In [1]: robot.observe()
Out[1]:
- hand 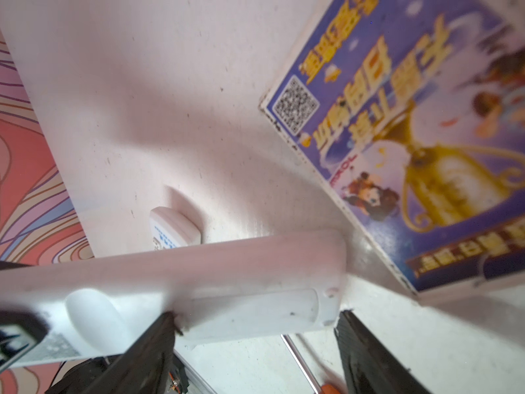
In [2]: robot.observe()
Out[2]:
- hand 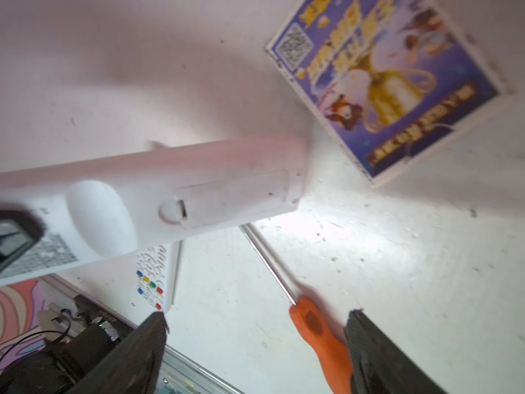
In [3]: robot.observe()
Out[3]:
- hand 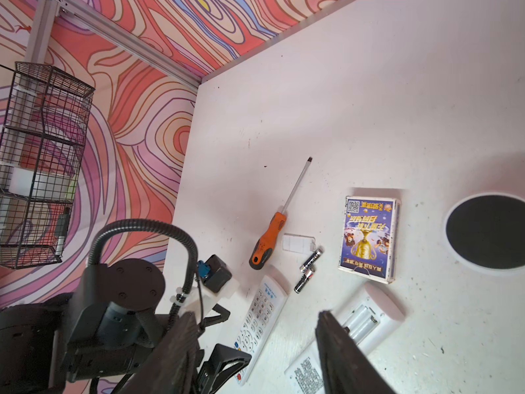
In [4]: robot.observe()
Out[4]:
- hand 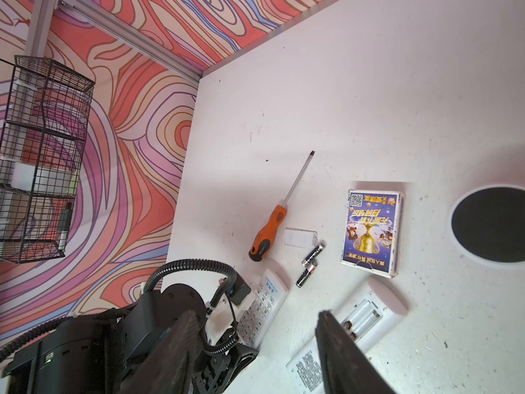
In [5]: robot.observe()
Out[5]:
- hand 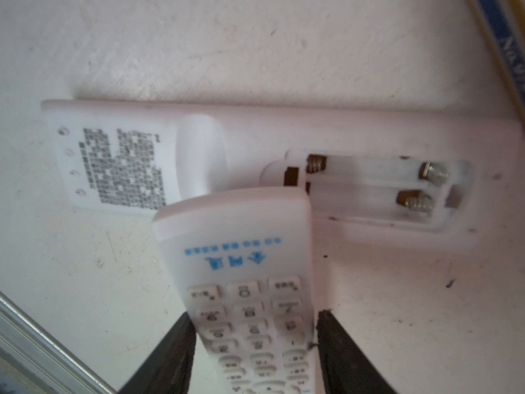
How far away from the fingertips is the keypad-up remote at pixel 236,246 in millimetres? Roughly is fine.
44

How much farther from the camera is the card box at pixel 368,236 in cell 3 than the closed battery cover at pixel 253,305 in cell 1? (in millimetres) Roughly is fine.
173

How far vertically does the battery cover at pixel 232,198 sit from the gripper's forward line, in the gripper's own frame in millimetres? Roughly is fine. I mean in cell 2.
35 up

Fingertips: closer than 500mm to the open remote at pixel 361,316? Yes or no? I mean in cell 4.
Yes

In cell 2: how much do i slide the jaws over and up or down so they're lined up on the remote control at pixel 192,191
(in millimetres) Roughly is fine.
29 left / 42 up

